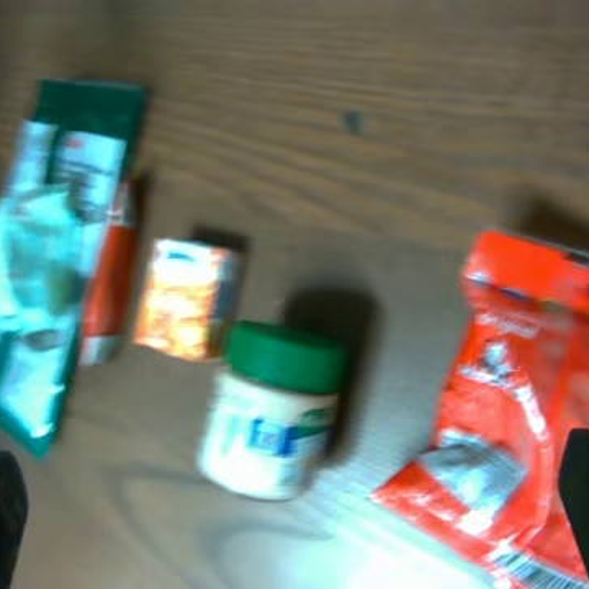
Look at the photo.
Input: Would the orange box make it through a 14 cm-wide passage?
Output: Yes
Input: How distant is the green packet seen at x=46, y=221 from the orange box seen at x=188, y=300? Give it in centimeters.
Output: Approximately 15.0 cm
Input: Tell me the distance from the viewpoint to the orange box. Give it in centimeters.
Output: Approximately 34.2 cm
